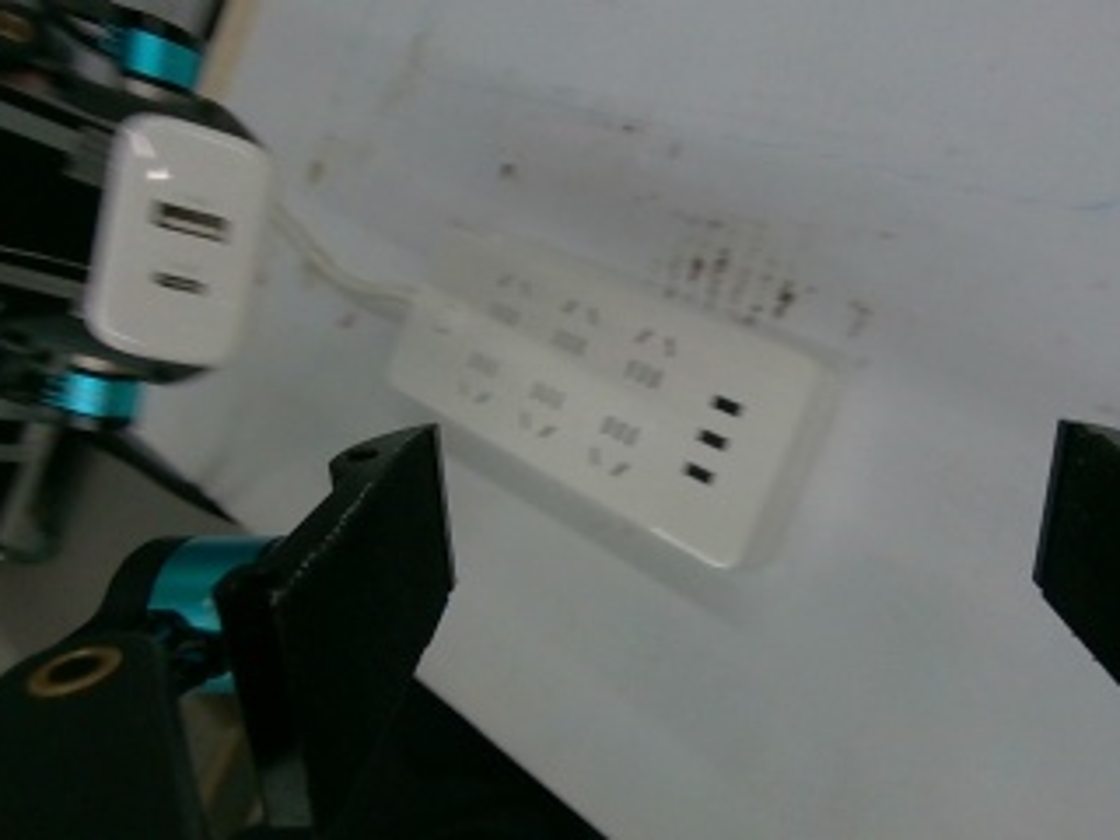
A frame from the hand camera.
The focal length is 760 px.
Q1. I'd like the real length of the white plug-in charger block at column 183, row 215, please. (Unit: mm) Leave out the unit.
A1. 52

